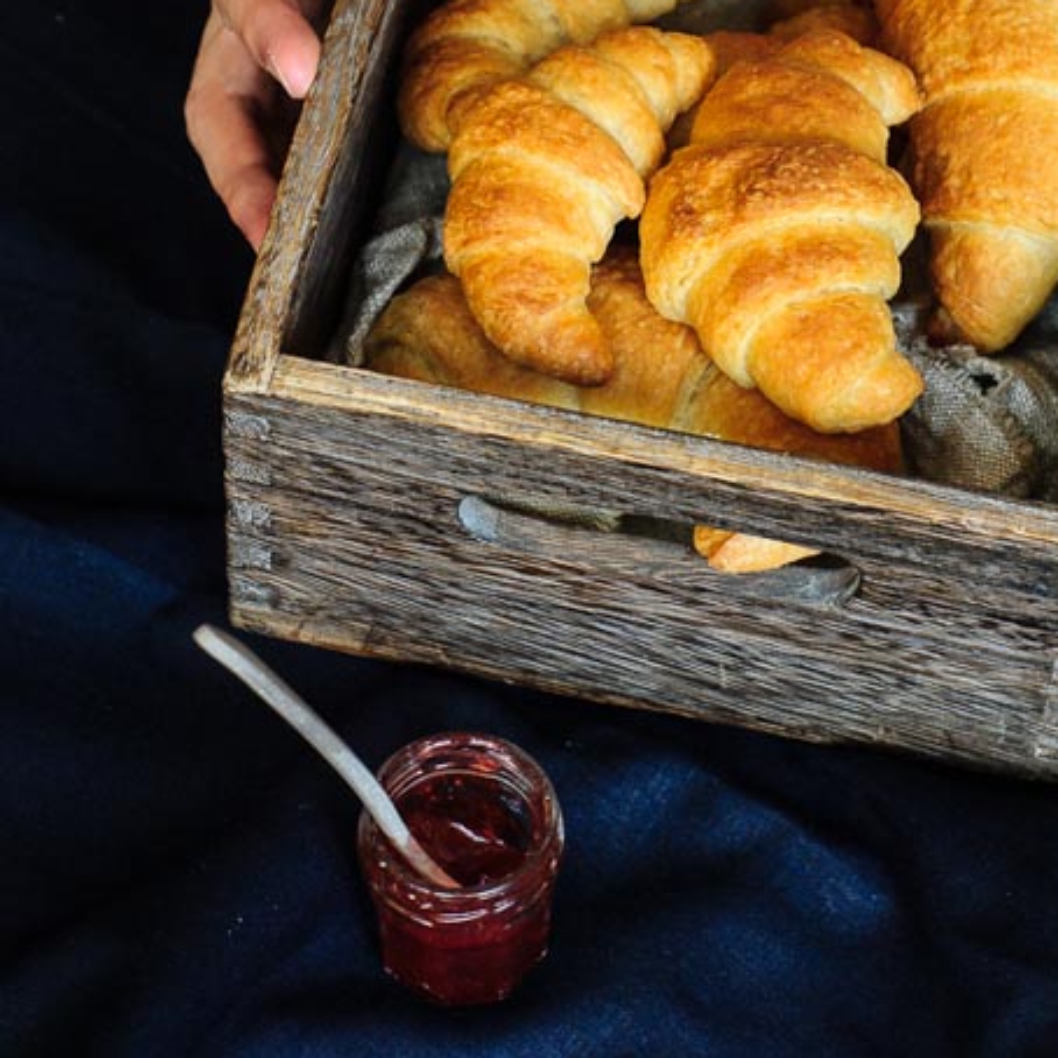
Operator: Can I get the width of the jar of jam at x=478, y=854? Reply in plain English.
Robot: A grasp on the jar of jam at x=478, y=854 requires a jaw opening of about 4.3 cm.
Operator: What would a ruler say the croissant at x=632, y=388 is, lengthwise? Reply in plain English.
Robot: The length of the croissant at x=632, y=388 is about 12.4 cm.
